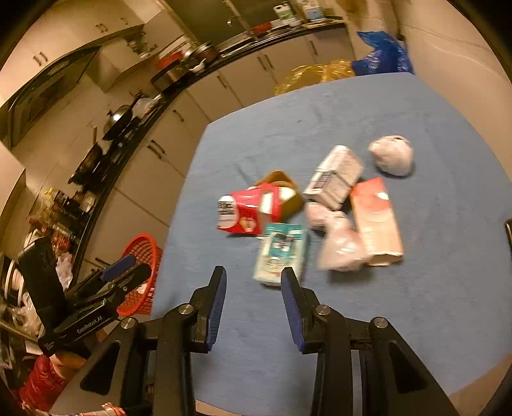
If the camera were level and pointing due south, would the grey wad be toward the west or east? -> west
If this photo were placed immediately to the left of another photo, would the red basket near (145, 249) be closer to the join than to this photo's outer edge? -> no
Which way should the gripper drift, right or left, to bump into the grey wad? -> right
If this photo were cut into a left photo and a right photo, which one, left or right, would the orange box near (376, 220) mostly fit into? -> right
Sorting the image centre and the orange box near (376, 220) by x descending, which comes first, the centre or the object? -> the object
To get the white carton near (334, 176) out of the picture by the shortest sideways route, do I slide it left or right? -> right
